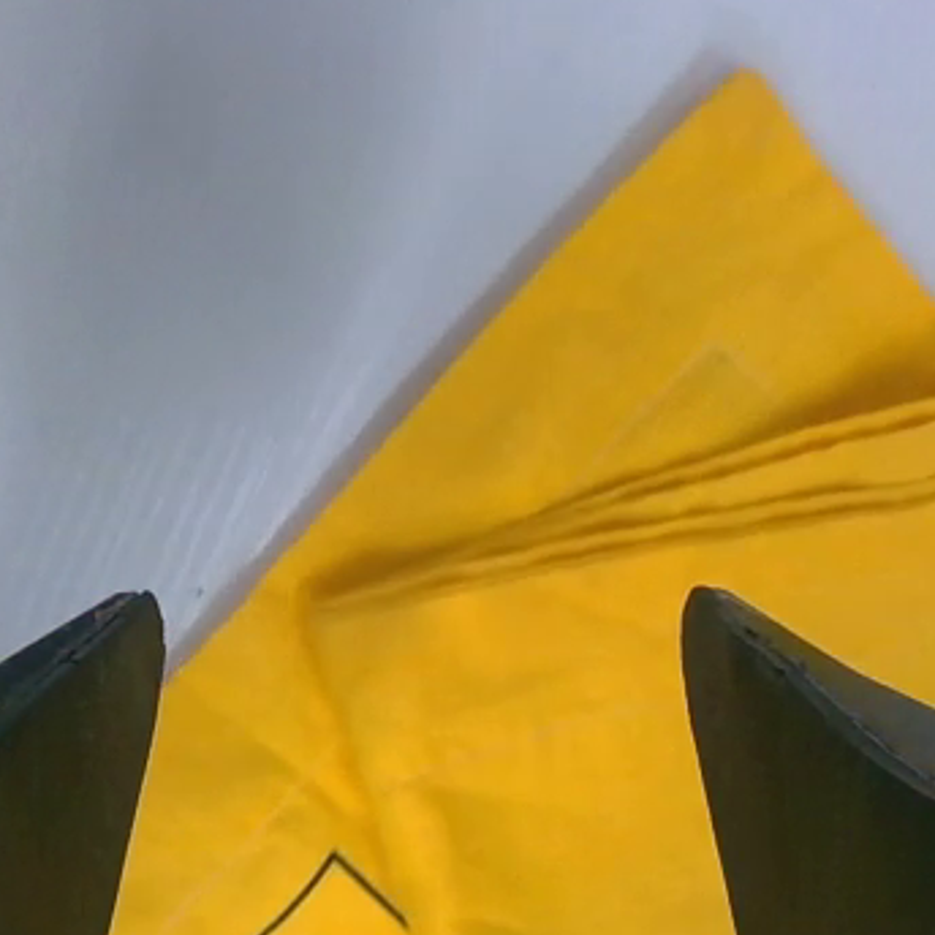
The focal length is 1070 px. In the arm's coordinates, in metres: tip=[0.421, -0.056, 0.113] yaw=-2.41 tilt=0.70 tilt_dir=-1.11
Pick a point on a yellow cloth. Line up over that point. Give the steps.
Yellow cloth: at (425, 901)
Going straight down, the gripper lands at: (331, 488)
Gap right in the picture ≈ 0.021 m
Gap up in the picture ≈ -0.108 m
Picture right, in the arm's axes = (cos(yaw), sin(yaw)) = (cos(-2.41), sin(-2.41)) = (-0.744, -0.668)
Picture up, in the arm's axes = (-sin(yaw), cos(yaw)) = (0.668, -0.744)
Move = gap right * picture right + gap up * picture up = 0.021 * (-0.744, -0.668) + (-0.108) * (0.668, -0.744) = (-0.088, 0.066) m
New position = tip + move = (0.421, -0.056) + (-0.088, 0.066) = (0.333, 0.010) m
Distance to move = sqrt((-0.088)^2 + 0.066^2) = 0.110 m
Already lined up (within 0.02 m)? 0.110 >= 0.02, so no
